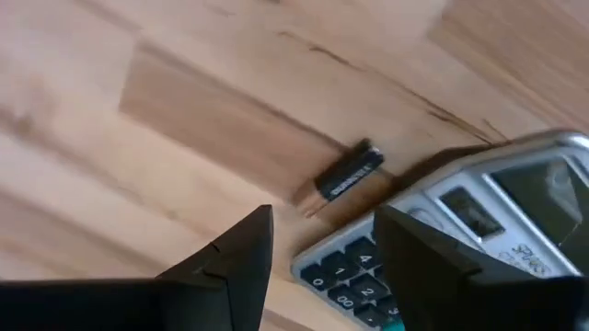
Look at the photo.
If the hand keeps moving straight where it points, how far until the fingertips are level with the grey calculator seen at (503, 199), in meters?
0.006 m in the pointing direction.
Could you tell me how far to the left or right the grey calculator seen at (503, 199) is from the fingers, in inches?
I'd say 2.6 in to the right.
